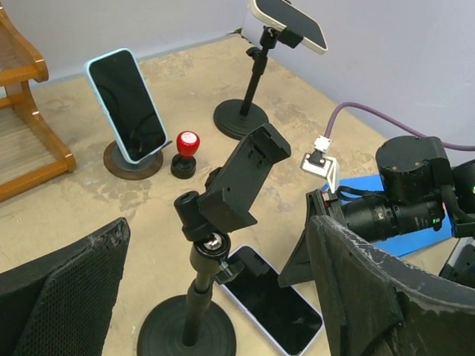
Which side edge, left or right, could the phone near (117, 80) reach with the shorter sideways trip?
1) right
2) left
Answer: 2
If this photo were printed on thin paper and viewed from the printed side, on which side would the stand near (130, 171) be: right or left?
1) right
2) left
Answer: 2
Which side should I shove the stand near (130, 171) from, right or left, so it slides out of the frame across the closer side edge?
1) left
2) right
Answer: 2
